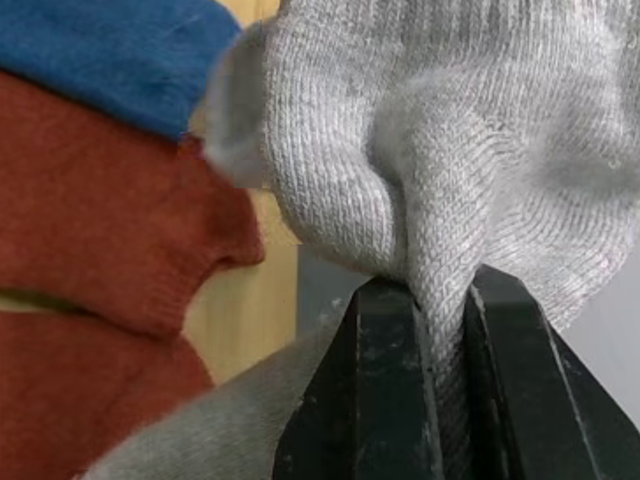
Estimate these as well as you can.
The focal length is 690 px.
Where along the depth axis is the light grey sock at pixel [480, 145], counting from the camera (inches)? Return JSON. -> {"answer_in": 3.9}
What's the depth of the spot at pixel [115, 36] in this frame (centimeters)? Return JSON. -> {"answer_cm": 29.6}
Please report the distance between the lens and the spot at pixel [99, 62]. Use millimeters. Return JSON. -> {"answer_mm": 287}
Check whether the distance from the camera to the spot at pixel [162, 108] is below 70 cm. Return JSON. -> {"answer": true}
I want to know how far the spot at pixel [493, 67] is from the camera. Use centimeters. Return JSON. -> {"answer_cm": 10.5}
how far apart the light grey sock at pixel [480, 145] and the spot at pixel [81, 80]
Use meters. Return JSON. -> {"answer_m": 0.221}
